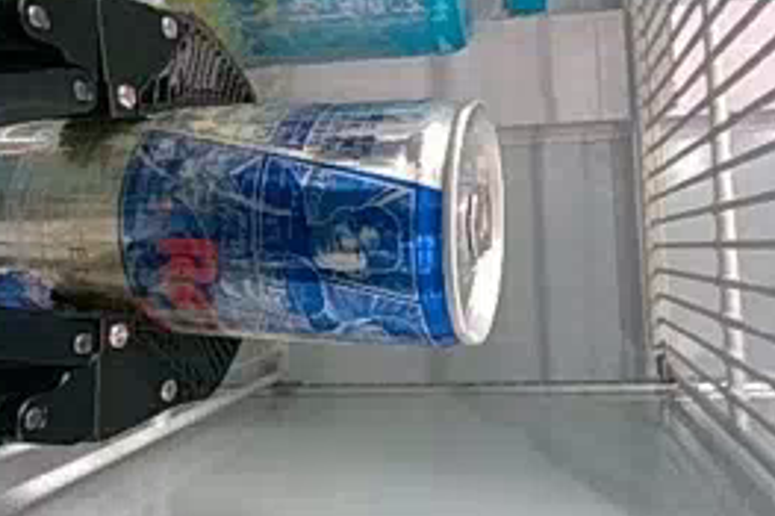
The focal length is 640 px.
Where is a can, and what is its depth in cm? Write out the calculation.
Location: (251, 222)
Edges: (210, 110), (210, 334)
Size in pixels = 334 - 110 = 224 px
Real size ≈ 5.0 cm
Distance = focal length · real size / size in pixels = 640 · 5.0 / 224 = 14.3 cm
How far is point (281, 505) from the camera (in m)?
0.253
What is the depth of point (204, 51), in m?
0.160
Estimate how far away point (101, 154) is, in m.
0.138
